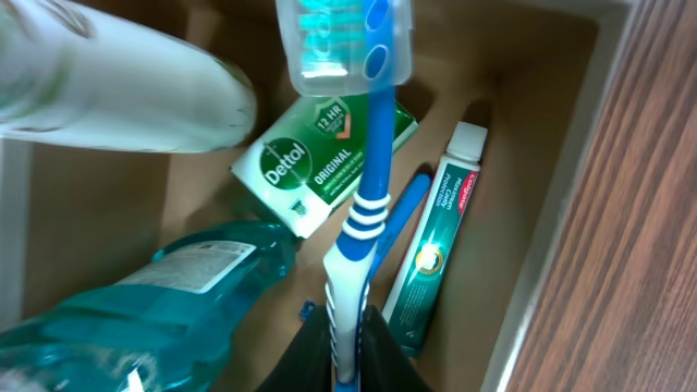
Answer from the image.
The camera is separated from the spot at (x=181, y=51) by twelve centimetres.
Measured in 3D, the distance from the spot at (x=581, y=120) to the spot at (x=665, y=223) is fifteen centimetres.
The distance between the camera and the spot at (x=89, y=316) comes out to eleven centimetres.
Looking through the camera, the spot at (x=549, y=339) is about twenty-two centimetres away.
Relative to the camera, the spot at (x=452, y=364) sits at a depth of sixteen centimetres.
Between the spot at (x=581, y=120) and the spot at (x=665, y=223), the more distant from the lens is the spot at (x=665, y=223).
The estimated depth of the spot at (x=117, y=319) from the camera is eleven centimetres.
